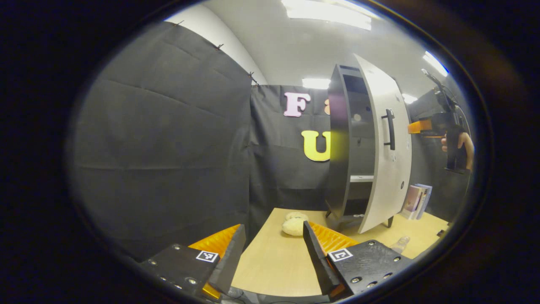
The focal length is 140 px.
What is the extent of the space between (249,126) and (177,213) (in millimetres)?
1080

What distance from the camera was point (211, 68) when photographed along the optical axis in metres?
0.792

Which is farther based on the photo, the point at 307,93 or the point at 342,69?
the point at 307,93

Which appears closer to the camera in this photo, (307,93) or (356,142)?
(356,142)

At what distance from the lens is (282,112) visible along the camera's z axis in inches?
53.97

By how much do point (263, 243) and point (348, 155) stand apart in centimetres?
57.9

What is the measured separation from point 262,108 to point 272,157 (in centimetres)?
61.4

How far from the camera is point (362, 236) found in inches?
17.49

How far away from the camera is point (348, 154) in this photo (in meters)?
0.511

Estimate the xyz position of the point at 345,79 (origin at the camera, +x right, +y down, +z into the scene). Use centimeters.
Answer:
(45.5, -50.8, 60.0)

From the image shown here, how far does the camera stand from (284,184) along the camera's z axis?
3.786ft

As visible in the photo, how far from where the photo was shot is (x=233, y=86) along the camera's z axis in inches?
43.63

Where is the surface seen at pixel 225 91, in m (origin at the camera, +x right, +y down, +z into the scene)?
(-0.380, -0.604, 0.991)

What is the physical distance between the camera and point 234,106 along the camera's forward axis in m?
1.119

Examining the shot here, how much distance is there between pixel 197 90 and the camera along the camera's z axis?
2.333 ft

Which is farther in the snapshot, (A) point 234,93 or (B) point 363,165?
(A) point 234,93

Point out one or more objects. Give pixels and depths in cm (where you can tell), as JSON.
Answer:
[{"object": "dark cabinet", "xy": [339, 143], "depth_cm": 64.2}, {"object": "table", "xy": [274, 270]}, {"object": "black handle", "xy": [390, 128]}]

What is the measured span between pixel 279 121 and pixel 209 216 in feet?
3.774
